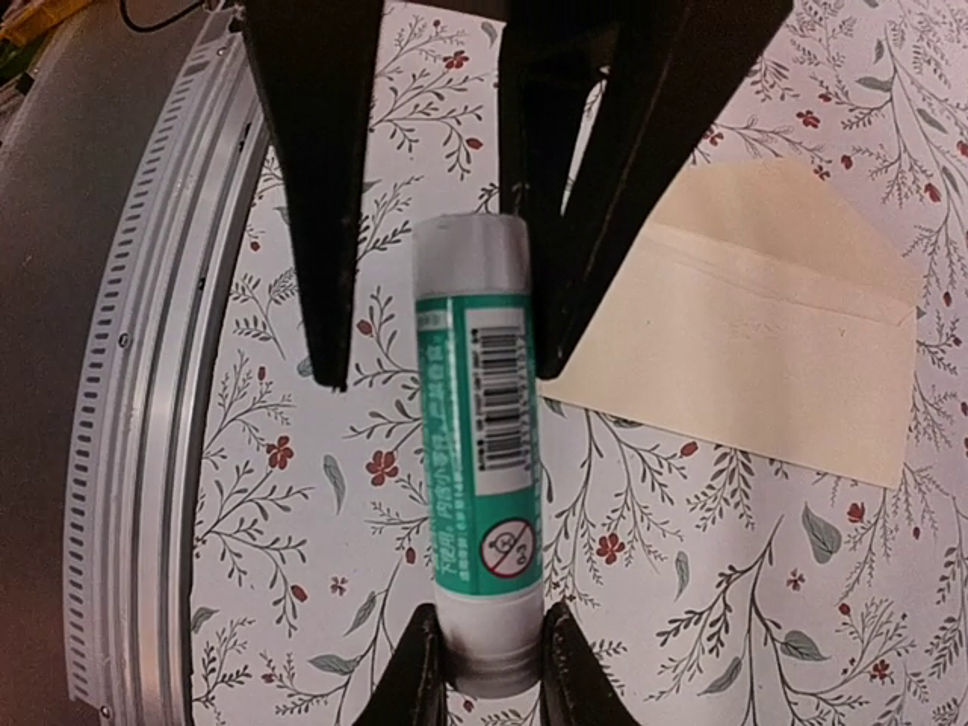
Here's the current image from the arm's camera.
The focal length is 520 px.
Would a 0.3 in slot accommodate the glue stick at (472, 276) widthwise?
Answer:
Nope
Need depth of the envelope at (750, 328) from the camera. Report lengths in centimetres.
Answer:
24.9 cm
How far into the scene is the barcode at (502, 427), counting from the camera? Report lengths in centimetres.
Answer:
7.6 cm
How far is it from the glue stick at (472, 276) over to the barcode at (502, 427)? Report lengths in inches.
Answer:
0.9 in
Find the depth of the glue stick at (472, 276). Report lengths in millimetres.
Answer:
75 mm
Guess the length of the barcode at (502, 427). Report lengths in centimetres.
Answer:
2.1 cm
